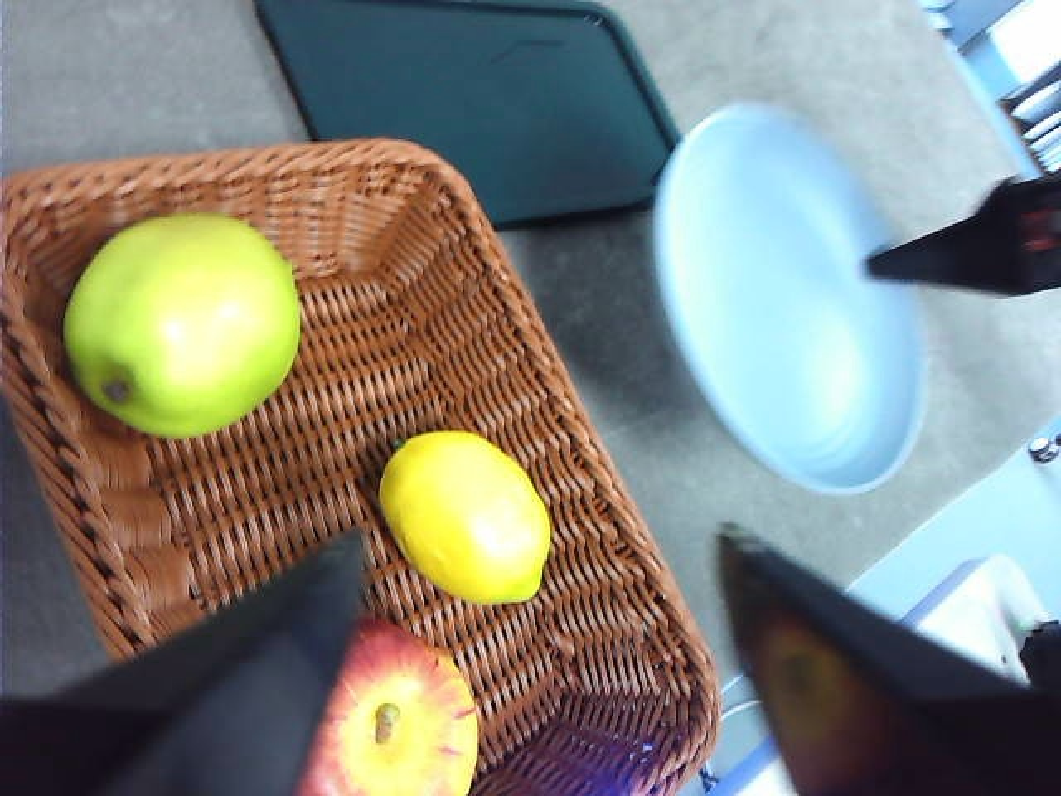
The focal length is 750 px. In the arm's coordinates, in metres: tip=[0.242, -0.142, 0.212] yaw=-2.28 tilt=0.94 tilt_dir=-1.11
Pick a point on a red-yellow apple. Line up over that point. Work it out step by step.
Red-yellow apple: pixel (390, 723)
Where the gripper would land: (297, 686)
Error right in the image ≈ 0.013 m
Error up in the image ≈ -0.019 m
Image right, in the arm's axes = (cos(yaw), sin(yaw)) = (cos(-2.28), sin(-2.28)) = (-0.651, -0.759)
Image up, in the arm's axes = (-sin(yaw), cos(yaw)) = (0.759, -0.651)
Move = error right × image right + error up × image up = 0.013 × (-0.651, -0.759) + (-0.019) × (0.759, -0.651) = (-0.023, 0.003) m
New position = tip + move = (0.242, -0.142) + (-0.023, 0.003) = (0.219, -0.139) m
Length of the move = √((-0.023)² + 0.003²) = 0.023 m
Lined up to begin with (within 0.02 m)? 0.023 ≥ 0.02, so no
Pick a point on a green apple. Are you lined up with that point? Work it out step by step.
Green apple: pixel (183, 324)
Where the gripper would land: (297, 686)
Error right in the image ≈ -0.068 m
Error up in the image ≈ 0.097 m
Image right, in the arm's axes = (cos(yaw), sin(yaw)) = (cos(-2.28), sin(-2.28)) = (-0.651, -0.759)
Image up, in the arm's axes = (-sin(yaw), cos(yaw)) = (0.759, -0.651)
Move = error right × image right + error up × image up = -0.068 × (-0.651, -0.759) + 0.097 × (0.759, -0.651) = (0.118, -0.012) m
New position = tip + move = (0.242, -0.142) + (0.118, -0.012) = (0.360, -0.154) m
Length of the move = √(0.118² + (-0.012)²) = 0.119 m
Lined up (within 0.02 m)? 0.119 ≥ 0.02, so no
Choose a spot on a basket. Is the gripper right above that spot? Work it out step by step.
Basket: pixel (547, 433)
Where the gripper would land: (297, 686)
Error right in the image ≈ 0.082 m
Error up in the image ≈ 0.104 m
Image right, in the arm's axes = (cos(yaw), sin(yaw)) = (cos(-2.28), sin(-2.28)) = (-0.651, -0.759)
Image up, in the arm's axes = (-sin(yaw), cos(yaw)) = (0.759, -0.651)
Move = error right × image right + error up × image up = 0.082 × (-0.651, -0.759) + 0.104 × (0.759, -0.651) = (0.026, -0.130) m
New position = tip + move = (0.242, -0.142) + (0.026, -0.130) = (0.268, -0.272) m
Length of the move = √(0.026² + (-0.130)²) = 0.133 m
Lined up (within 0.02 m)? 0.133 ≥ 0.02, so no
